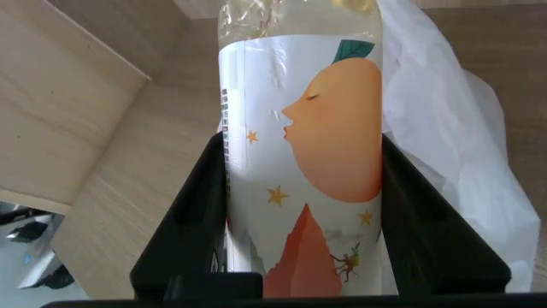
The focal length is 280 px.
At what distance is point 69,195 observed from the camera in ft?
1.592

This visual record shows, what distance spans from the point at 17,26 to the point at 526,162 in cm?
58.1

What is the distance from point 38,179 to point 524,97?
24.75 inches

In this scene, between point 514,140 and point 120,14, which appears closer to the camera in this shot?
point 514,140

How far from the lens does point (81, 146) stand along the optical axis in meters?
0.475

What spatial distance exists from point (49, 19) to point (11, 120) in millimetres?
155

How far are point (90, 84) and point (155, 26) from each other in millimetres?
144

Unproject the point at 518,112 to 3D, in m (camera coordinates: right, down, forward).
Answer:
(0.194, -0.033, 0.223)

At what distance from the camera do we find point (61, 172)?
0.466 meters

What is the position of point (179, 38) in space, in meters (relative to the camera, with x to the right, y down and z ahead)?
(-0.175, -0.214, 0.518)

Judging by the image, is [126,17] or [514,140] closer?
[514,140]

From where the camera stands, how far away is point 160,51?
0.498 m

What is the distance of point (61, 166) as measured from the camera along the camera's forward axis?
1.519 ft

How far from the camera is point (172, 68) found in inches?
20.35

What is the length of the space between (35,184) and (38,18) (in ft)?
0.824

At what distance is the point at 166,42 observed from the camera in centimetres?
50.1

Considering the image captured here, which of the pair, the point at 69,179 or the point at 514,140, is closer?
the point at 514,140

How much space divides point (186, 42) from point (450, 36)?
0.433 metres

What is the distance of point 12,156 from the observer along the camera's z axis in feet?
1.357

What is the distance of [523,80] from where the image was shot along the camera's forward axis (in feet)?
0.759

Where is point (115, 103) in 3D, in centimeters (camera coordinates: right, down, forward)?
(-27.9, -8.9, 49.0)
